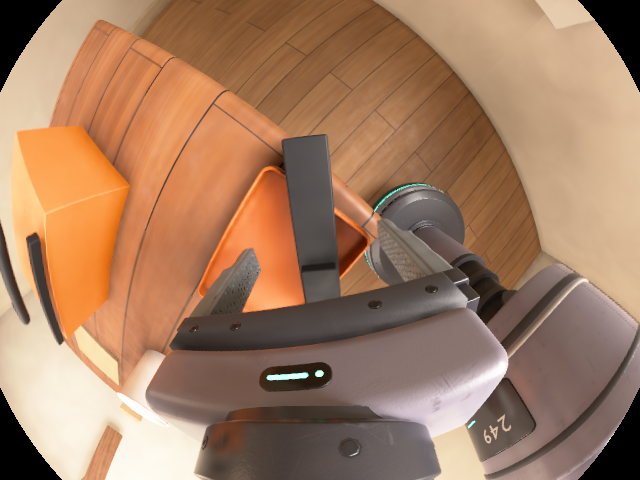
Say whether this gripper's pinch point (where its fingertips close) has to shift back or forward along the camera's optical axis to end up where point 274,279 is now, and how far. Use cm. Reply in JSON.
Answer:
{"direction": "forward", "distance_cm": 4.4}

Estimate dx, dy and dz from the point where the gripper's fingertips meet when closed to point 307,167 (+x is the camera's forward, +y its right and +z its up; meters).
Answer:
(-0.033, -0.006, 0.060)

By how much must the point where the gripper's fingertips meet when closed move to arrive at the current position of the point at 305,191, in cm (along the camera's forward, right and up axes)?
(-2.6, -0.8, 4.3)

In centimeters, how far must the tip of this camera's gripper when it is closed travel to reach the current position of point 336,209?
3.9

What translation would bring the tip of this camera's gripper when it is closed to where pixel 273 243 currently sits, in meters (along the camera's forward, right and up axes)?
(0.028, -0.044, 0.002)

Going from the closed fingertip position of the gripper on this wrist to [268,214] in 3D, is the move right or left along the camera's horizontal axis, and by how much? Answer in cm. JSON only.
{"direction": "left", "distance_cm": 4.7}

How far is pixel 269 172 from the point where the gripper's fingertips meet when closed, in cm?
8.1

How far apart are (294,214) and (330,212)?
2.8cm

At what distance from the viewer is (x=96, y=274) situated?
0.618ft

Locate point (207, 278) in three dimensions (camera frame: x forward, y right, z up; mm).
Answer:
(225, -133, -46)

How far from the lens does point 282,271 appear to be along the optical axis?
0.226 metres

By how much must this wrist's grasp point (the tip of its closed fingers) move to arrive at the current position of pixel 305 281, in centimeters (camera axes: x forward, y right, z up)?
(-1.2, -0.9, -2.9)

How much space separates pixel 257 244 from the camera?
0.214m

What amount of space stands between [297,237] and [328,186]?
0.158ft

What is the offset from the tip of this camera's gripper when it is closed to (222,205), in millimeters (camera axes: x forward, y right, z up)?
(15, -97, 41)

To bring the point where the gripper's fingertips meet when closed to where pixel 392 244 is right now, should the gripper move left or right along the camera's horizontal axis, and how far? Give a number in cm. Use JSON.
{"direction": "right", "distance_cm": 5.3}

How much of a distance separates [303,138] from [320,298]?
13.2cm

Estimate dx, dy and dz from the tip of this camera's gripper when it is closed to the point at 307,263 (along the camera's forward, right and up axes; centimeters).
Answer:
(-0.4, -0.8, -1.5)

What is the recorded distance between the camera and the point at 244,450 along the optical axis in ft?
0.073

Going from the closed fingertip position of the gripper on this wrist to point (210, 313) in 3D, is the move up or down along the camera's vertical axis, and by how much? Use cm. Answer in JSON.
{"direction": "down", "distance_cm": 3.4}
